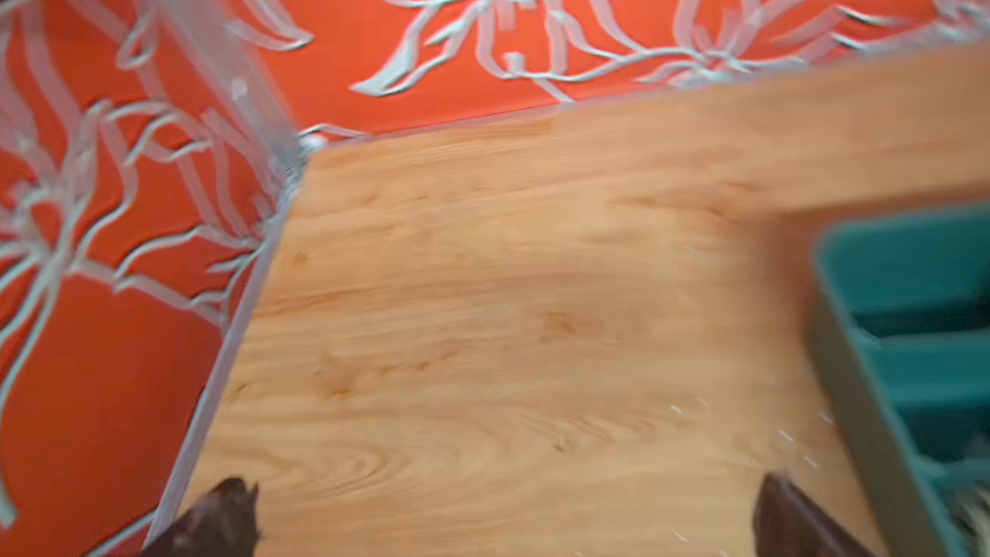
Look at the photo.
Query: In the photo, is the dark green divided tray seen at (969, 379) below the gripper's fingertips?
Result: no
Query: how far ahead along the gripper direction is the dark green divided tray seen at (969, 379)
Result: approx. 16.2 centimetres
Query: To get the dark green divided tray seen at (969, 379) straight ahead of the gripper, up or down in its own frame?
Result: down
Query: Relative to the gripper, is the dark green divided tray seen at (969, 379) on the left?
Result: no
